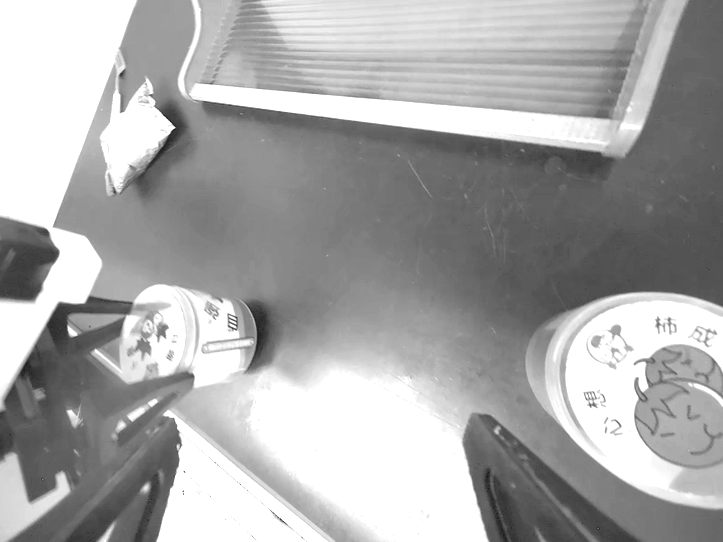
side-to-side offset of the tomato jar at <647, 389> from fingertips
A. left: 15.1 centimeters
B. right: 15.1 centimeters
B.
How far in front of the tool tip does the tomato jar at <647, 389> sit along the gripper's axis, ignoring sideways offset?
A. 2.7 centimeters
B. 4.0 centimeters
B.
